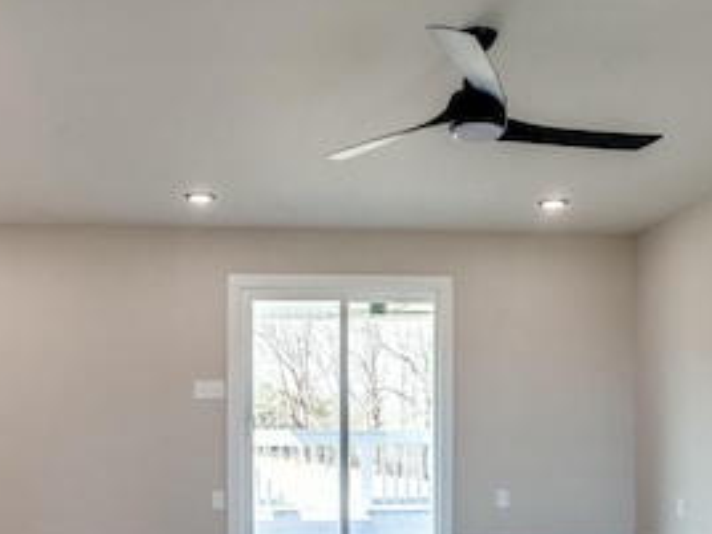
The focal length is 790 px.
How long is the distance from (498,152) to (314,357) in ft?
7.66

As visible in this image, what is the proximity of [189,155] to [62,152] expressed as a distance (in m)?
0.63

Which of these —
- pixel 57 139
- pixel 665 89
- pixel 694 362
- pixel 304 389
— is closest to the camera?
pixel 665 89

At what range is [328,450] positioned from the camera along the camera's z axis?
5600 mm

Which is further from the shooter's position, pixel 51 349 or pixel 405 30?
pixel 51 349

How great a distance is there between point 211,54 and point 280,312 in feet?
9.59

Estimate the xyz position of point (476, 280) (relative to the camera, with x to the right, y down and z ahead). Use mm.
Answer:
(897, 116, 5763)

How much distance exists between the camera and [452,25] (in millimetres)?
2791

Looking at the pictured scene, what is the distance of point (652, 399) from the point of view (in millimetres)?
5339

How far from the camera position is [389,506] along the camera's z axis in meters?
5.56

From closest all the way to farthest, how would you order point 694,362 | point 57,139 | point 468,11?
point 468,11 < point 57,139 < point 694,362

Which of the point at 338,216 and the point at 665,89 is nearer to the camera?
the point at 665,89

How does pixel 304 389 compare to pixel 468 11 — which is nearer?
pixel 468 11

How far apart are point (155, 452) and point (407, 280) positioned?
7.09 ft

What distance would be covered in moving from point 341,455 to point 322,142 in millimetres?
2543

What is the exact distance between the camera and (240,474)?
549 centimetres

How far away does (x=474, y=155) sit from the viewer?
4.05m

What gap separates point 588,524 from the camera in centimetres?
545

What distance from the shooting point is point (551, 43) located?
114 inches

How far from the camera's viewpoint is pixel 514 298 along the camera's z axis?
18.8 feet

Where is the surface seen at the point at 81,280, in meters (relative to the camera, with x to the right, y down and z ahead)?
(-1.90, 0.13, 5.77)

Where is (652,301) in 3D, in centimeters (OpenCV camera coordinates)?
(211, 25, 547)

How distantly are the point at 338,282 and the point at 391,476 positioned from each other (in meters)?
1.46
